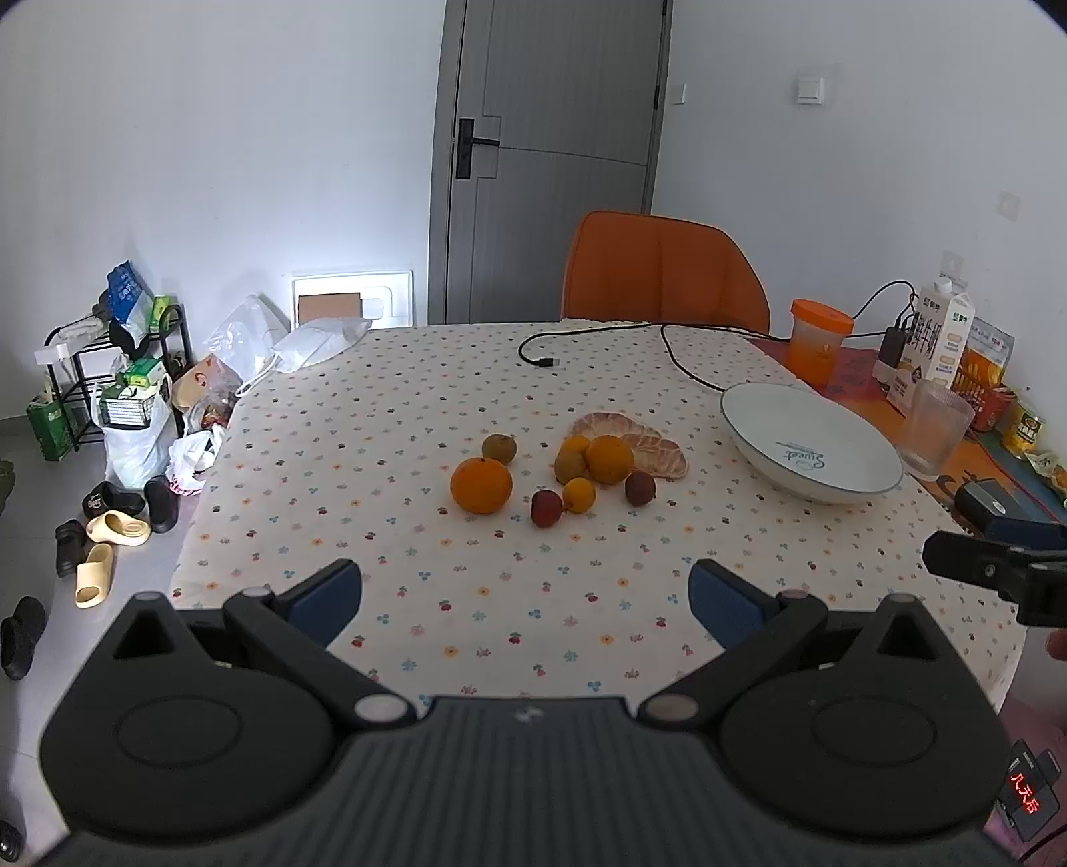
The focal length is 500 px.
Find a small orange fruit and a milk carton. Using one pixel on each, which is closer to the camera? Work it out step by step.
Small orange fruit: pixel (479, 483), depth ~ 34.1 cm
Milk carton: pixel (931, 353), depth ~ 52.6 cm
Compare the depths: 34.1 < 52.6
Answer: small orange fruit
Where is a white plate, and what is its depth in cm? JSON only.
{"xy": [813, 447], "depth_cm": 46.5}
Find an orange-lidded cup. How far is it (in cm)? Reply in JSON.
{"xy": [820, 326], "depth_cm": 60.3}
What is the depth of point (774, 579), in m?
0.312
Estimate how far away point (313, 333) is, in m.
0.541
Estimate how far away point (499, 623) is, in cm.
27.2
